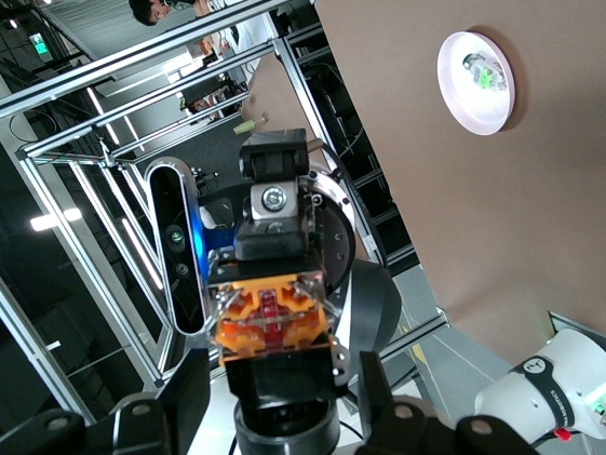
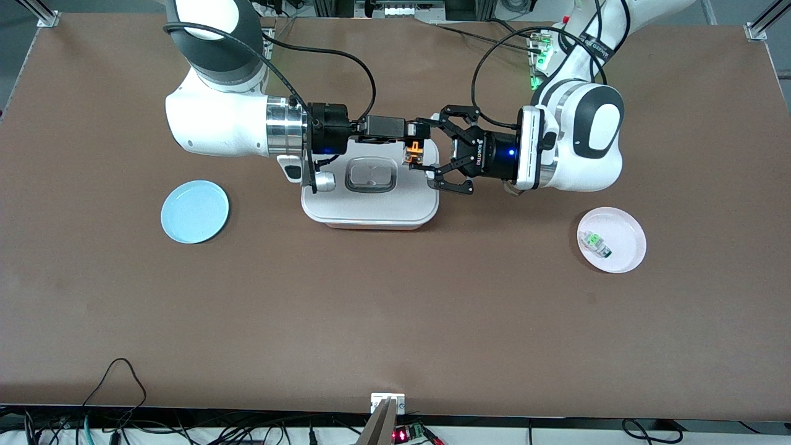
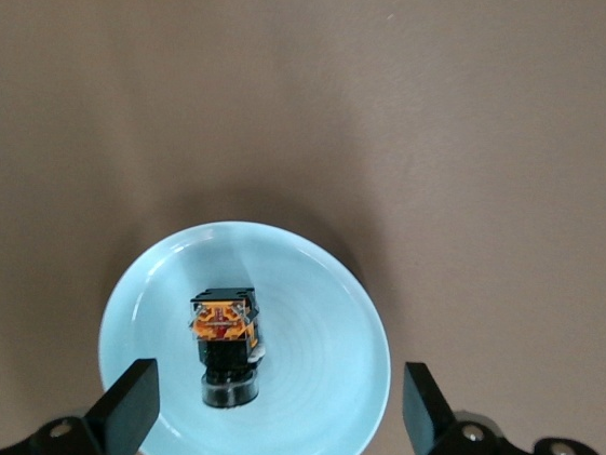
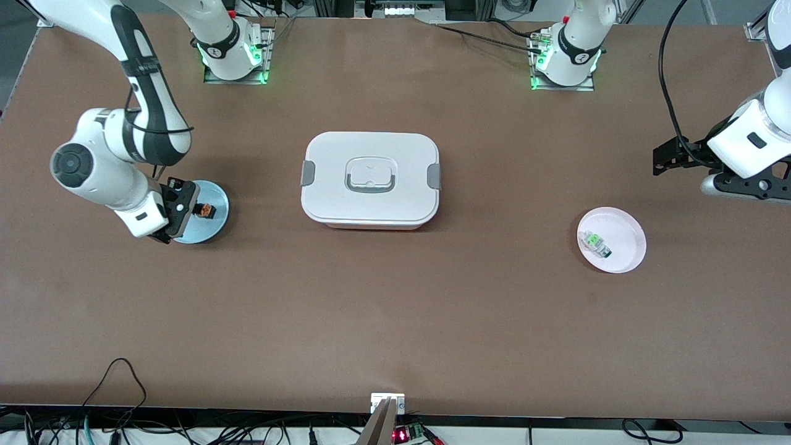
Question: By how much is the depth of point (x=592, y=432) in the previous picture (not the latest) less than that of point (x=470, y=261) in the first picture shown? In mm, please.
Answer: 802 mm

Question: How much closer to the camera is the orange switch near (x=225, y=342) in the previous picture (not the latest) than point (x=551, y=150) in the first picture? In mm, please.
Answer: 395 mm

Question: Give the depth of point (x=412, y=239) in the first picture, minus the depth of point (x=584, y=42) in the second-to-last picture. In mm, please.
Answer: 1148 mm

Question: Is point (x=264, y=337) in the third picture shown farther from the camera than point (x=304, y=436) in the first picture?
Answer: yes

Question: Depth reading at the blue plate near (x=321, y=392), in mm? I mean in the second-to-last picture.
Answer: approximately 274 mm

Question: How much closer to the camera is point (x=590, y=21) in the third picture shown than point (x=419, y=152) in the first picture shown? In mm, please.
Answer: 824 mm

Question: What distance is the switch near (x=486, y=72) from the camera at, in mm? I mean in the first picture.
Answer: approximately 673 mm

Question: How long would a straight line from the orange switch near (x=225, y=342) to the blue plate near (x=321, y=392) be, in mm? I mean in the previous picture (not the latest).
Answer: approximately 77 mm

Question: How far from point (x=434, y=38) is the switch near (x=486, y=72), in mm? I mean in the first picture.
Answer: approximately 158 mm

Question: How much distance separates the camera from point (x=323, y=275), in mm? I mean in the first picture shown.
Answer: approximately 155 mm

